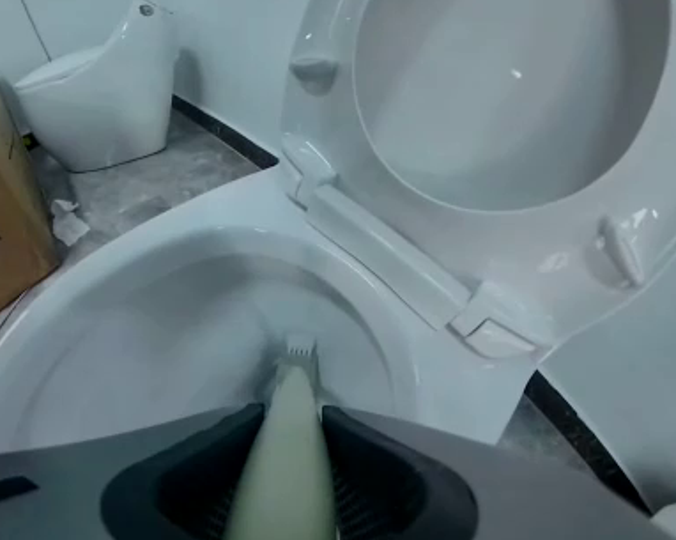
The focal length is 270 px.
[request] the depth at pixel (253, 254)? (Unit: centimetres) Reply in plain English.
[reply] In this image, the depth of pixel (253, 254) is roughly 28.0 centimetres.
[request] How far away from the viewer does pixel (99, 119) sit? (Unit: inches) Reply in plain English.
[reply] Looking through the camera, pixel (99, 119) is about 26.4 inches away.
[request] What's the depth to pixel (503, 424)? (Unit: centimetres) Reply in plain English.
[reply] Seen from the camera, pixel (503, 424) lies at a depth of 19.9 centimetres.
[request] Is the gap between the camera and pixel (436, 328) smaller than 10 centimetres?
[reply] No.
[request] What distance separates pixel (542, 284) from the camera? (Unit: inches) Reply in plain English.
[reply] The camera is separated from pixel (542, 284) by 7.4 inches.
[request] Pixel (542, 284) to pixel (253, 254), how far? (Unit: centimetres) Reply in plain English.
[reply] A string stretched from pixel (542, 284) to pixel (253, 254) would measure 26.8 centimetres.
